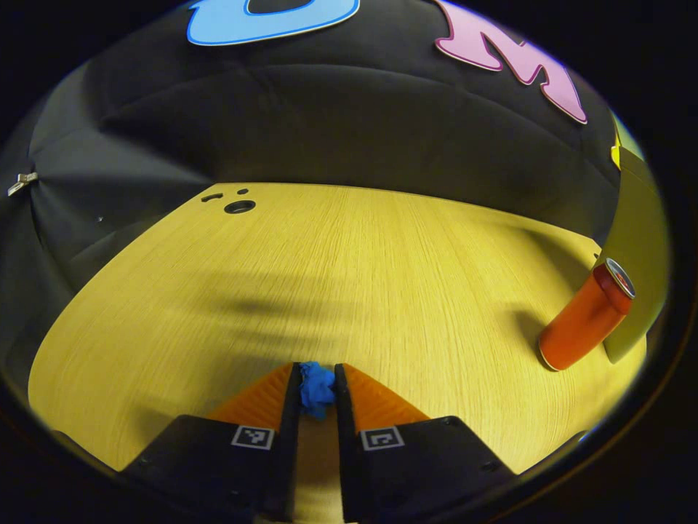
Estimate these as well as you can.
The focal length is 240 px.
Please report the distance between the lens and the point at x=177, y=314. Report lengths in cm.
16.0 centimeters.
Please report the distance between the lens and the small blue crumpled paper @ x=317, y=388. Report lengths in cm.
11.5 centimeters.
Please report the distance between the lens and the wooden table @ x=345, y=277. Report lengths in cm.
22.7 centimeters.
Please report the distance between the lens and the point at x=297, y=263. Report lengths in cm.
23.7 centimeters.
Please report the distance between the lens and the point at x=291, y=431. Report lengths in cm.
6.8 centimeters.
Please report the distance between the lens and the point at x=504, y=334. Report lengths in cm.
18.2 centimeters.
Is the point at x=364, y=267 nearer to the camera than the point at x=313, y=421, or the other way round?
Closer: the point at x=313, y=421
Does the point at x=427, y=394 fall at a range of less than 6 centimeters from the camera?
No
